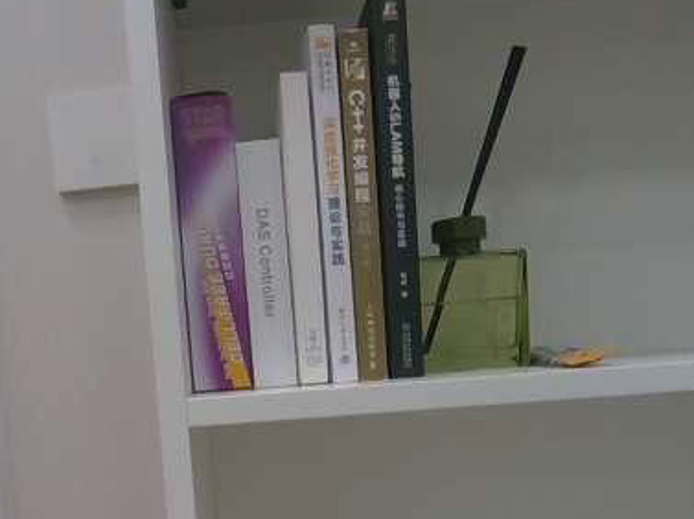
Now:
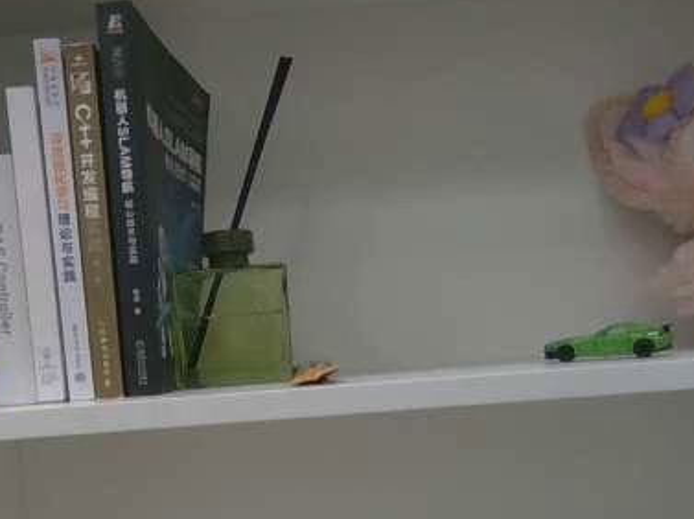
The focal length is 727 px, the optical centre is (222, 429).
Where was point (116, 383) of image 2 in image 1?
[381, 366]
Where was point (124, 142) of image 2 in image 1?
[395, 127]
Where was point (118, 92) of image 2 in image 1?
[392, 79]
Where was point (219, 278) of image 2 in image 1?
[452, 264]
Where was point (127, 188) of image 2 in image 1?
[398, 173]
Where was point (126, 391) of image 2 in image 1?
[390, 373]
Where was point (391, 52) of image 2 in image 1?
[588, 44]
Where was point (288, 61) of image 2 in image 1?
[521, 50]
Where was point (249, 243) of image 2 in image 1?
[482, 229]
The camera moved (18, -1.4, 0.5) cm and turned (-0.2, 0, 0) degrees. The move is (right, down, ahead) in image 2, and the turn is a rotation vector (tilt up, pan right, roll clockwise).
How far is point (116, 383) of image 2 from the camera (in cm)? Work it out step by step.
Match in image 1: (381, 366)
Lens distortion: small
With the camera's turn undone = (381, 366) rotated by (0.2, 0, 0) degrees = (381, 363)
Disparity in x = 381 - 116 = 265 px
Pixels from centre = 381 - 222 = 159 px
Depth = (focal length * move right - pixels from centre * move ahead) / disparity = (727 * 18 - 159 * 0.5) / 265 = (13086 - 79.5) / 265 = 13006.5 / 265 = 49.1 cm
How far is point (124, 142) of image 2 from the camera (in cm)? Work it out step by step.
Match in image 1: (395, 127)
Lens distortion: small
With the camera's turn undone = (395, 127) rotated by (0.2, 0, 0) degrees = (395, 124)
Disparity in x = 395 - 124 = 271 px
Pixels from centre = 395 - 222 = 173 px
Depth = (focal length * move right - pixels from centre * move ahead) / disparity = (727 * 18 - 173 * 0.5) / 271 = (13086 - 86.5) / 271 = 12999.5 / 271 = 48.0 cm
